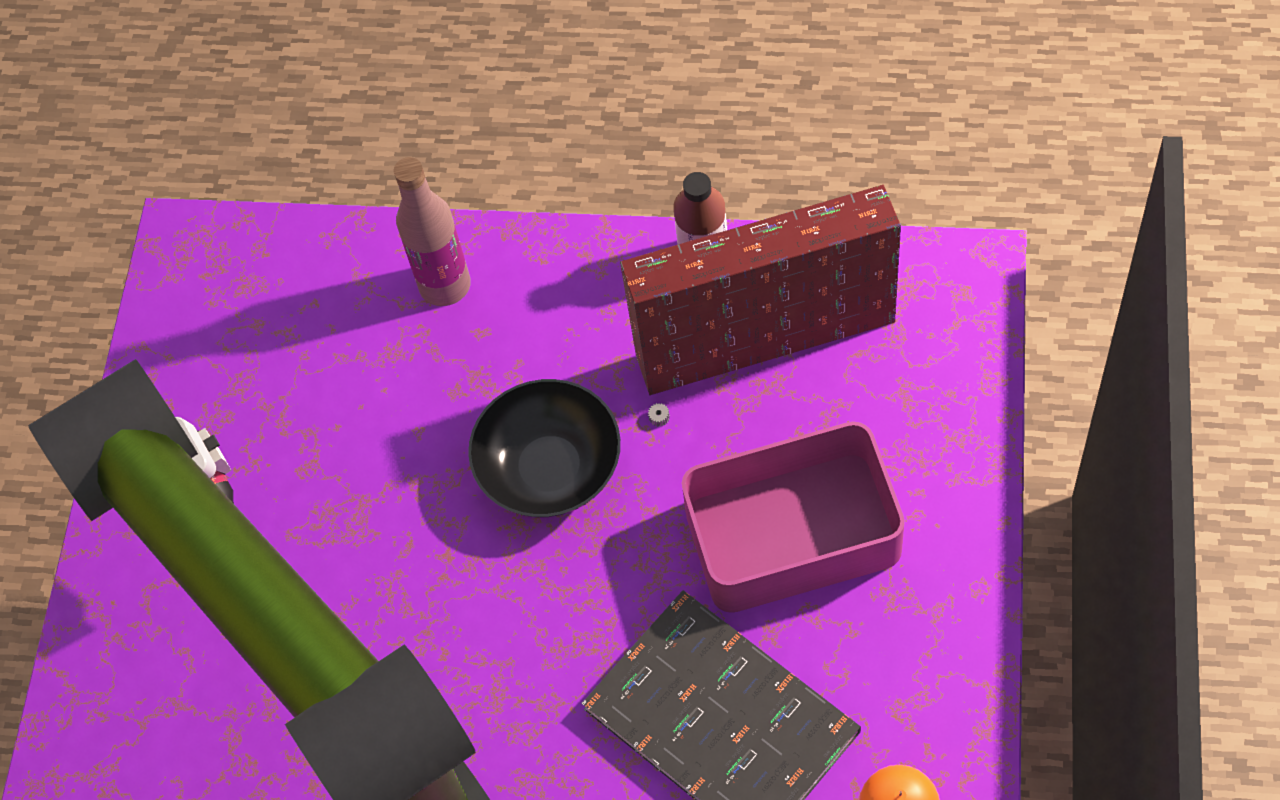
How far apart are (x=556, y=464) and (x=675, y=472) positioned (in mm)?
128

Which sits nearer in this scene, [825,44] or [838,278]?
[838,278]

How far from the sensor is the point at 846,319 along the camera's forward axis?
2.229 metres

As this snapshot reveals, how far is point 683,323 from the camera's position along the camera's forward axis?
2.135 metres

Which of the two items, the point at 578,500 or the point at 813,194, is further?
the point at 813,194

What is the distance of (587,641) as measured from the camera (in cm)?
212.5

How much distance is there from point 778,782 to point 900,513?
0.295 meters

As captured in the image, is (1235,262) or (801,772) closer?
(801,772)

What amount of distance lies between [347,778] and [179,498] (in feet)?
1.037

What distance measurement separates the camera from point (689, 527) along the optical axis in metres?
2.174

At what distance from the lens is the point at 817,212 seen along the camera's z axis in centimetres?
210.5

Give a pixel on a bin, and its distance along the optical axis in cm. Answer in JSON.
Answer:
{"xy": [793, 516], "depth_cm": 216.8}

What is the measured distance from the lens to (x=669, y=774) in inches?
80.04

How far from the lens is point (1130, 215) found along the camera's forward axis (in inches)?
123.62

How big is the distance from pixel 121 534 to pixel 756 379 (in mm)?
705

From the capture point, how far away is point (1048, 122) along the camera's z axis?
3229 mm

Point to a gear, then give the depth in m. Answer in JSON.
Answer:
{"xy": [658, 415], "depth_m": 2.224}

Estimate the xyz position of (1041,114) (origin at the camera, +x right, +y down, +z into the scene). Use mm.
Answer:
(629, -447, 3237)

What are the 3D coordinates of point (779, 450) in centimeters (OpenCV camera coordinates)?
(14.4, 5.2, 213.8)
